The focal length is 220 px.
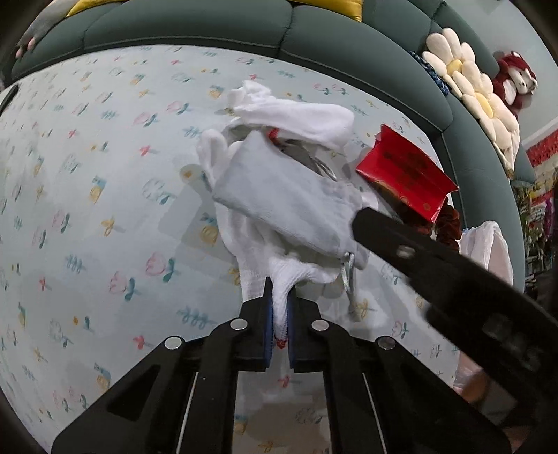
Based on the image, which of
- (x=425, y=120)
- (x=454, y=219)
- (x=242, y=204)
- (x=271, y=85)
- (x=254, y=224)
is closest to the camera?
(x=242, y=204)

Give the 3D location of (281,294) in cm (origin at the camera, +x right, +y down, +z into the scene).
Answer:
(0.1, 3.6, 11.0)

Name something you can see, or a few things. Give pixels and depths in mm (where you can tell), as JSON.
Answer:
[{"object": "flowered tablecloth", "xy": [87, 209]}, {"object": "white-lined trash bin", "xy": [488, 244]}, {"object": "white glove", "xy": [282, 279], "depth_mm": 115}, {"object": "grey drawstring pouch", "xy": [282, 202], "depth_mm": 109}, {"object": "plush toy", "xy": [515, 80]}]

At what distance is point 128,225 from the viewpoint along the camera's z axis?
4.65 inches

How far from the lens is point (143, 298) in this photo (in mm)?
109

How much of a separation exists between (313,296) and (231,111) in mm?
167

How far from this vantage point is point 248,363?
0.064 meters

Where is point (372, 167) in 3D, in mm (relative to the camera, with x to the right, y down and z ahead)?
(87, -56, 184)

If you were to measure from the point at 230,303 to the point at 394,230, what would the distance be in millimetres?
101

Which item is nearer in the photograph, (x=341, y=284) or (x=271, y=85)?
(x=341, y=284)

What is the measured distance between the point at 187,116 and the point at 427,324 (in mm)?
301

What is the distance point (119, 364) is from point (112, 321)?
3.0 cm

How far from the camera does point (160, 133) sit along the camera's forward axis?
5.64 inches

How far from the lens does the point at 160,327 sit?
0.107 metres

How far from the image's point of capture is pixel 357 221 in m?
0.099

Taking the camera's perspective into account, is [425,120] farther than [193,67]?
Yes

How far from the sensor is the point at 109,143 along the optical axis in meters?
0.127

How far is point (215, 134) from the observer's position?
134 mm
